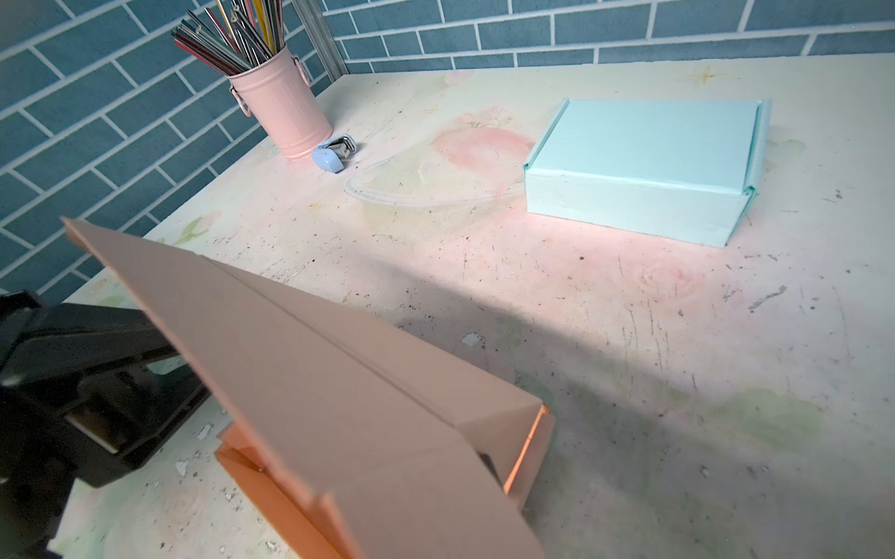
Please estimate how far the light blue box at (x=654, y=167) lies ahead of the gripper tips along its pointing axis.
About 17.7 centimetres.

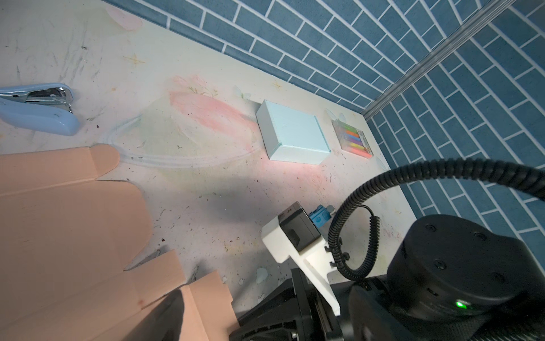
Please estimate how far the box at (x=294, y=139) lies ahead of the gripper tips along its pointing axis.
About 31.7 centimetres.

